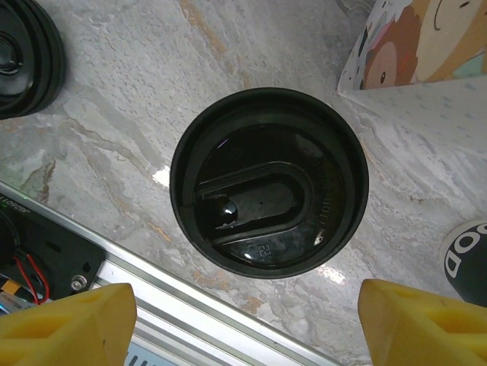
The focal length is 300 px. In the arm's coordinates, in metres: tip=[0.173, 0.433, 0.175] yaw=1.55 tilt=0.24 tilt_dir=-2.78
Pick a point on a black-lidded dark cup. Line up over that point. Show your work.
Black-lidded dark cup: at (269, 177)
Spot straight below the gripper: (254, 249)
Error right in the image ≈ 0.006 m
Error up in the image ≈ 0.031 m
Image right, in the arm's axes = (cos(yaw), sin(yaw)) = (cos(1.55), sin(1.55)) = (0.021, 1.000)
Image up, in the arm's axes = (-sin(yaw), cos(yaw)) = (-1.000, 0.021)
Move = error right × image right + error up × image up = 0.006 × (0.021, 1.000) + 0.031 × (-1.000, 0.021) = (-0.031, 0.007) m
New position = tip + move = (0.173, 0.433) + (-0.031, 0.007) = (0.142, 0.440) m
Length of the move = √((-0.031)² + 0.007²) = 0.032 m
Lined up already (within 0.02 m)? 0.032 ≥ 0.02, so no
